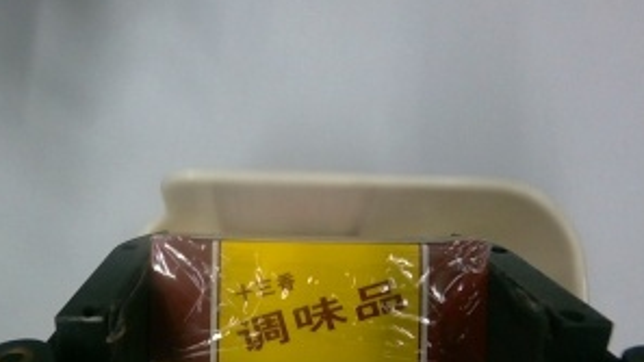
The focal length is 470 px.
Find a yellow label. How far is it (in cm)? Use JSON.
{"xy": [319, 300], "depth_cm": 6.9}
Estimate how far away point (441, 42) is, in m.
0.25
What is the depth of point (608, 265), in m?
0.23
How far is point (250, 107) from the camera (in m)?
0.24
